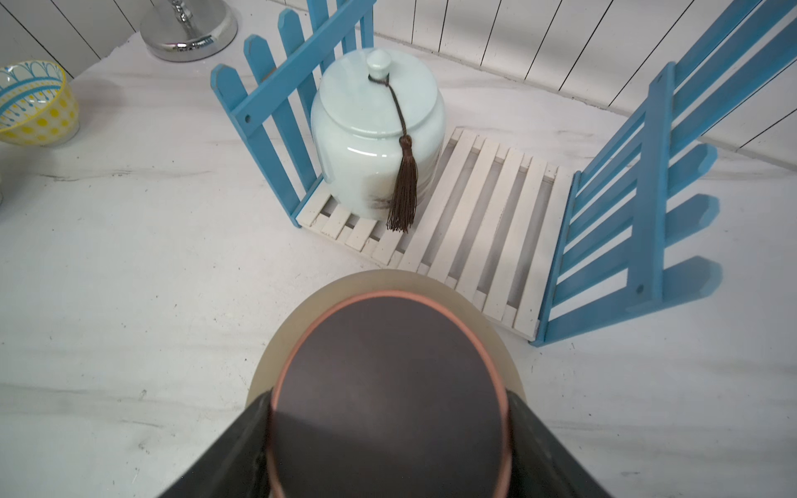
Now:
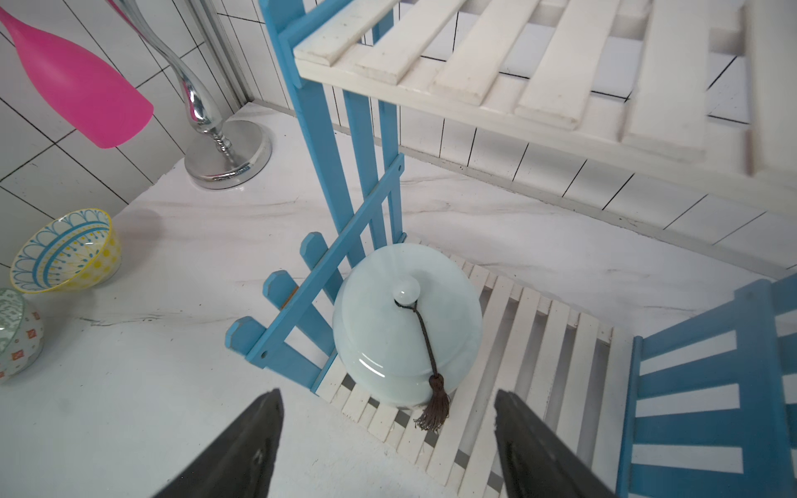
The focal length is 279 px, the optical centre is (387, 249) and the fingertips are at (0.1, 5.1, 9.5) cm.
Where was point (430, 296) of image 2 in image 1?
[400, 76]
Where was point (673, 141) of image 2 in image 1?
out of view
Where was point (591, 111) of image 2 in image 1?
out of view
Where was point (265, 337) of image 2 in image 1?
[247, 100]
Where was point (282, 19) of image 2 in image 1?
out of view
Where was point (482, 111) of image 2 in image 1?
out of view
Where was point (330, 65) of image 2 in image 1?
out of view
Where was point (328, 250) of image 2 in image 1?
[305, 42]
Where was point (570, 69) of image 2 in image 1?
out of view
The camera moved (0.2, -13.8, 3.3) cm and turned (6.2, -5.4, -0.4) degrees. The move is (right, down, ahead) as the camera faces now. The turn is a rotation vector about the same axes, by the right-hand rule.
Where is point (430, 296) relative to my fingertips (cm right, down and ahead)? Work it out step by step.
Same point in image 1: (400, 76)
Lens distortion: small, but non-square pixels can throw off triangulation
Depth by eye ≈ 20.9 cm
Right of the camera ≈ 3.2 cm
Down from the camera ≈ 3.3 cm
Offset = (right, down, depth) − fingertips = (3.2, 3.3, 20.9) − (0.1, 5.1, 9.5) = (3.1, -1.8, 11.4) cm
Would closing now pinch that exact spot? no
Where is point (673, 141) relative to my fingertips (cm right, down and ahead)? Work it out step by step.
Same point in image 1: out of view, so can't triangulate
Depth by eye ≈ 7.9 cm
Right of the camera ≈ 8.1 cm
Down from the camera ≈ -2.8 cm
Offset = (right, down, depth) − fingertips = (8.1, -2.8, 7.9) − (0.1, 5.1, 9.5) = (8.0, -7.9, -1.6) cm
Would closing now pinch that exact spot? no
